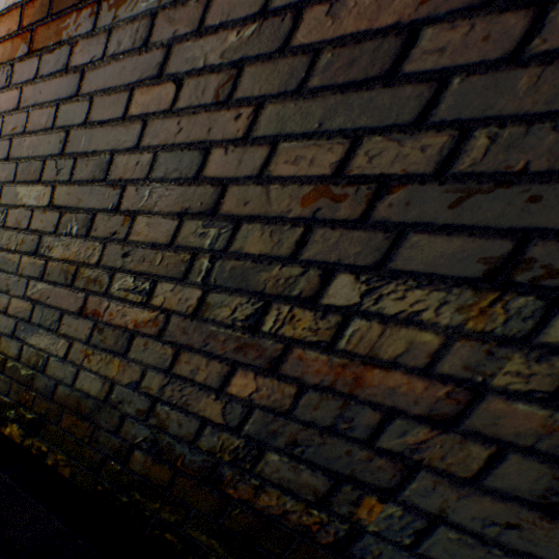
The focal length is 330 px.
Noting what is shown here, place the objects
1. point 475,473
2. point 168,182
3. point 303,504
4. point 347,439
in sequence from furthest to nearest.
point 168,182, point 303,504, point 347,439, point 475,473

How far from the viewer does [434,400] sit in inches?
22.7

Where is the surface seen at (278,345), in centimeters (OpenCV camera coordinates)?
(0, 14, 72)

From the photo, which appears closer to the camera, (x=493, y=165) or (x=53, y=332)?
(x=493, y=165)

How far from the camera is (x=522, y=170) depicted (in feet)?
1.57

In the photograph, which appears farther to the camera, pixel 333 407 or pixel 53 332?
pixel 53 332

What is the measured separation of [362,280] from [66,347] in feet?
3.33

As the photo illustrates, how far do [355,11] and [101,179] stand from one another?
784 millimetres

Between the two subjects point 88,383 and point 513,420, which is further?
point 88,383

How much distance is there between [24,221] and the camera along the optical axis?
119cm

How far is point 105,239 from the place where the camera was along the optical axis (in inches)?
38.3

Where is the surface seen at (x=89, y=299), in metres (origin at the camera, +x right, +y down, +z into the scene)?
(-0.58, 0.06, 1.03)

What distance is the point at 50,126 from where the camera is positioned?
1.05 meters

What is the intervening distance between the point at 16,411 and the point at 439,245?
160cm

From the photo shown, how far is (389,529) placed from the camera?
0.64 metres

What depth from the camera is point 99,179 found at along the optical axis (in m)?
0.96

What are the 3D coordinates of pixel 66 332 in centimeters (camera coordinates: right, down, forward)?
(-70, 17, 111)

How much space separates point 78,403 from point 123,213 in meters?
0.66

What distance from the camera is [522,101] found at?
1.53 feet

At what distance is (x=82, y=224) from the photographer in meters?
1.02

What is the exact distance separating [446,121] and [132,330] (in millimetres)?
899

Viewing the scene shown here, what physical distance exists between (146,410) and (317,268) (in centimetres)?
66

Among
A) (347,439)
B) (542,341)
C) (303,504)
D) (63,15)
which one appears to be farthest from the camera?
(63,15)
